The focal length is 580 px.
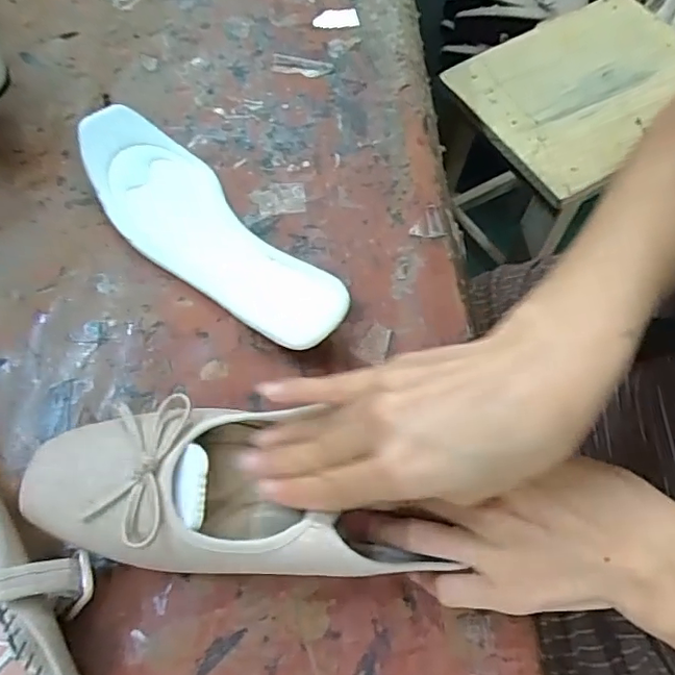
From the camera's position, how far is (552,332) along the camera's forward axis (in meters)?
0.25

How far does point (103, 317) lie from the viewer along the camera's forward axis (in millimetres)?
376

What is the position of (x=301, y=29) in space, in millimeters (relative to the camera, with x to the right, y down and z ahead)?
(-31, -261, 495)

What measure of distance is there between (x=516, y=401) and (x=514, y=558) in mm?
82

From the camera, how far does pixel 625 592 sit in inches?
10.13

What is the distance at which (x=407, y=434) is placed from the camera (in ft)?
0.77

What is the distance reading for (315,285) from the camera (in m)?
0.36

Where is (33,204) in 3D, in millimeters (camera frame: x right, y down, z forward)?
(-216, -94, 415)

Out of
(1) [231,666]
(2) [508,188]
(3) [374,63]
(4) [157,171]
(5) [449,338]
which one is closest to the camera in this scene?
(1) [231,666]

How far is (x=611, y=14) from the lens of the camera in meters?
0.80

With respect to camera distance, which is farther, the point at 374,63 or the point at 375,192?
the point at 374,63

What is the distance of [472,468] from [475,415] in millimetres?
21

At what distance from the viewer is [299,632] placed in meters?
0.30

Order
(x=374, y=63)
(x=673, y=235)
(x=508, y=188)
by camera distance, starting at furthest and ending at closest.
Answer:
(x=508, y=188)
(x=374, y=63)
(x=673, y=235)

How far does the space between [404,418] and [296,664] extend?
0.15 metres

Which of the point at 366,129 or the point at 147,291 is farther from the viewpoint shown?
the point at 366,129

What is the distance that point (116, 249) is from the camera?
1.299ft

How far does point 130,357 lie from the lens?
0.36 meters

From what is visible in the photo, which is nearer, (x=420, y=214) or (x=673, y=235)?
(x=673, y=235)

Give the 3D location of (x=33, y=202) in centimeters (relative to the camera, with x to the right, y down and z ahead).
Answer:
(-21.6, -9.6, 41.6)

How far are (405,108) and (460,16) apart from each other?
0.84 m

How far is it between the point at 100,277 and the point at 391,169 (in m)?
0.22

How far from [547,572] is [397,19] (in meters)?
0.45
